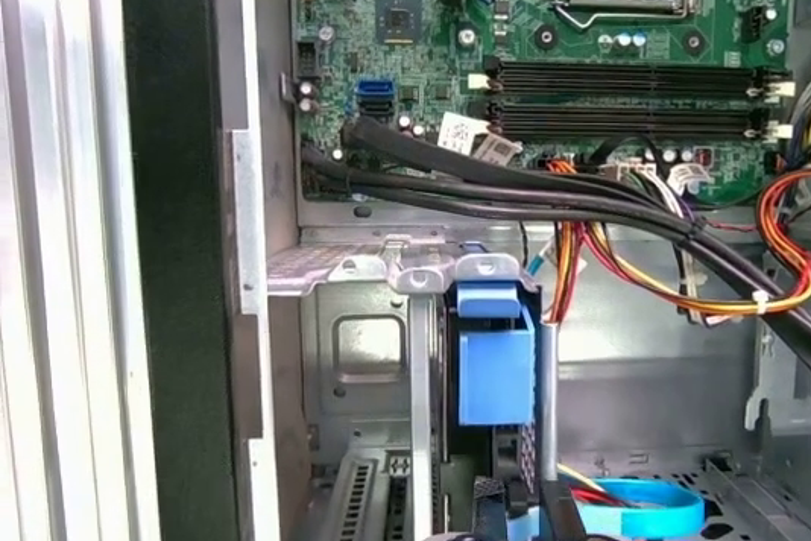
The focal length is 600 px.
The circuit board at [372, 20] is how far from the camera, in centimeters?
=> Estimated at 28.7 cm.
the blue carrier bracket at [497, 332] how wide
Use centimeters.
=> Looks like 2.1 cm.
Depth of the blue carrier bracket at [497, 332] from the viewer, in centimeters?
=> Its depth is about 16.7 cm.
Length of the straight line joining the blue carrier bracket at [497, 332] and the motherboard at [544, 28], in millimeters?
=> About 188 mm, straight-line.
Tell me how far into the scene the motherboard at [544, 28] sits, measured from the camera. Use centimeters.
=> 29.5 cm from the camera.
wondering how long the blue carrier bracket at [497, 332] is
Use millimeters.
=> Looks like 40 mm.
